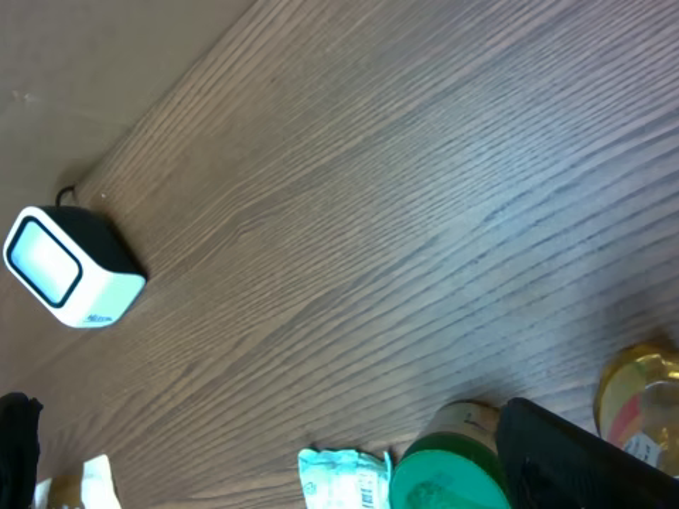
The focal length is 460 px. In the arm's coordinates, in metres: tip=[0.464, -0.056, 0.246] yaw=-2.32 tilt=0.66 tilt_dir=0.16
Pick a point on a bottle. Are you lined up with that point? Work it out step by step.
Bottle: pixel (658, 414)
Where the gripper would land if it went straight down: (477, 293)
Gap right in the picture: about 0.087 m
Gap up in the picture: about -0.041 m
Picture right, in the arm's axes = (cos(yaw), sin(yaw)) = (cos(-2.32), sin(-2.32)) = (-0.681, -0.732)
Picture up, in the arm's axes = (-sin(yaw), cos(yaw)) = (0.732, -0.681)
Move = gap right * picture right + gap up * picture up = 0.087 * (-0.681, -0.732) + (-0.041) * (0.732, -0.681) = (-0.089, -0.036) m
Target = tip + move = (0.464, -0.056) + (-0.089, -0.036) = (0.375, -0.092) m
Length of the move = sqrt((-0.089)^2 + (-0.036)^2) = 0.096 m
Lined up (within 0.02 m)? 0.096 >= 0.02, so no
